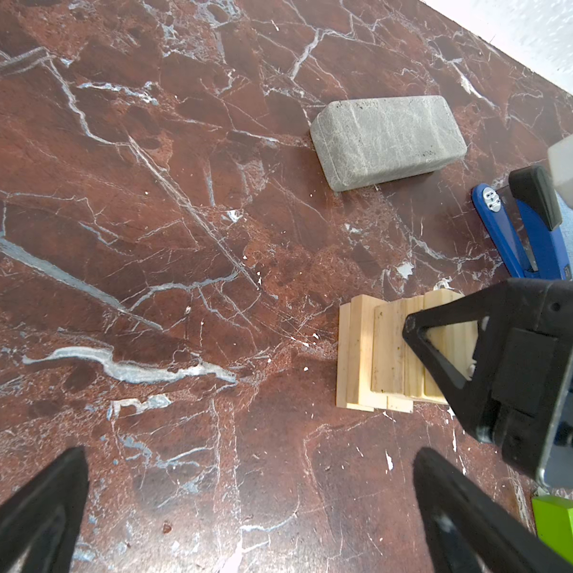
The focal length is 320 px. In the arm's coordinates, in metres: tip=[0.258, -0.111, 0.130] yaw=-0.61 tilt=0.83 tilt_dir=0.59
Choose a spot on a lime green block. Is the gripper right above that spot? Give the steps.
Lime green block: pixel (566, 532)
Spot straight below the gripper: (177, 427)
Error right in the image ~ 0.328 m
Error up in the image ~ -0.088 m
Image right, in the arm's axes = (cos(yaw), sin(yaw)) = (cos(-0.61), sin(-0.61)) = (0.820, -0.573)
Image up, in the arm's axes = (-sin(yaw), cos(yaw)) = (0.573, 0.820)
Move = error right * image right + error up * image up = 0.328 * (0.820, -0.573) + (-0.088) * (0.573, 0.820) = (0.219, -0.260) m
New position = tip + move = (0.258, -0.111) + (0.219, -0.260) = (0.477, -0.371) m
Distance to move = sqrt(0.219**2 + (-0.260)**2) = 0.340 m
Lined up (within 0.02 m)? 0.340 >= 0.02, so no
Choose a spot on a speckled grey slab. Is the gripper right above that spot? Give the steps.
Speckled grey slab: pixel (381, 140)
Spot straight below the gripper: (177, 427)
Error right in the image ~ 0.157 m
Error up in the image ~ 0.219 m
Image right, in the arm's axes = (cos(yaw), sin(yaw)) = (cos(-0.61), sin(-0.61)) = (0.820, -0.573)
Image up, in the arm's axes = (-sin(yaw), cos(yaw)) = (0.573, 0.820)
Move = error right * image right + error up * image up = 0.157 * (0.820, -0.573) + 0.219 * (0.573, 0.820) = (0.254, 0.090) m
New position = tip + move = (0.258, -0.111) + (0.254, 0.090) = (0.512, -0.021) m
Distance to move = sqrt(0.254**2 + 0.090**2) = 0.269 m
Lined up (within 0.02 m)? 0.269 >= 0.02, so no
